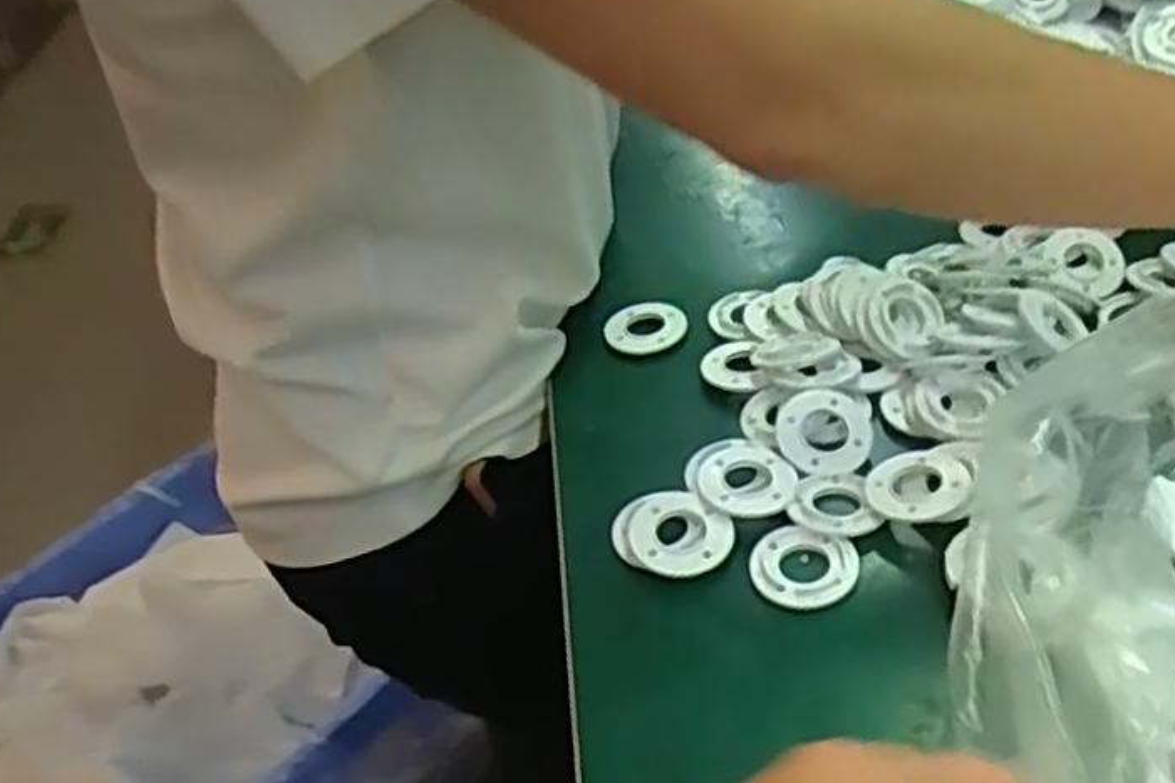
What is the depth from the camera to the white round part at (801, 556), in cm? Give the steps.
Opposite edges: (749, 566), (860, 566)
Actual size across the view ≈ 4.6 cm
Size in the image = 860 - 749 = 111 px
Focal length ≈ 1030 px
Depth = focal length · actual size / size in the image = 1030 · 4.6 / 111 = 42.7 cm
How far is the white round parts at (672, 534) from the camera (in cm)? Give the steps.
Opposite edges: (610, 534), (735, 534)
Actual size across the view ≈ 5.4 cm
Size in the image = 735 - 610 = 125 px
Depth = focal length · actual size / size in the image = 1030 · 5.4 / 125 = 44.5 cm
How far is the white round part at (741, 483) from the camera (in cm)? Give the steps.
Opposite edges: (684, 478), (798, 478)
Actual size across the view ≈ 5.1 cm
Size in the image = 798 - 684 = 114 px
Depth = focal length · actual size / size in the image = 1030 · 5.1 / 114 = 46.1 cm
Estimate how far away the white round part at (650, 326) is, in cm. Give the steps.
Opposite edges: (604, 339), (688, 320)
Actual size across the view ≈ 4.7 cm
Size in the image = √((688 - 604)² + (339 - 320)²) = 86 px
Depth = focal length · actual size / size in the image = 1030 · 4.7 / 86 = 56.3 cm
